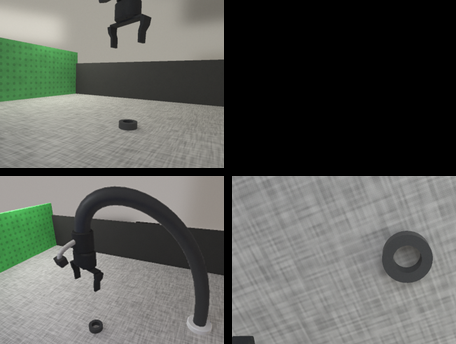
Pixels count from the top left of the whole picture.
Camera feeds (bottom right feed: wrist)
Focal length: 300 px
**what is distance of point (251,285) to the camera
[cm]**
Looks like 38.5 cm.

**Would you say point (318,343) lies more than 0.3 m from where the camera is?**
yes

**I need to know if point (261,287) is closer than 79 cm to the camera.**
yes

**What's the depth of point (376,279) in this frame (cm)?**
That's 36.0 cm.

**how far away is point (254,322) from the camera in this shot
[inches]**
It's 15.8 in away.

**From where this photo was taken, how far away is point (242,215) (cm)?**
About 35.8 cm.

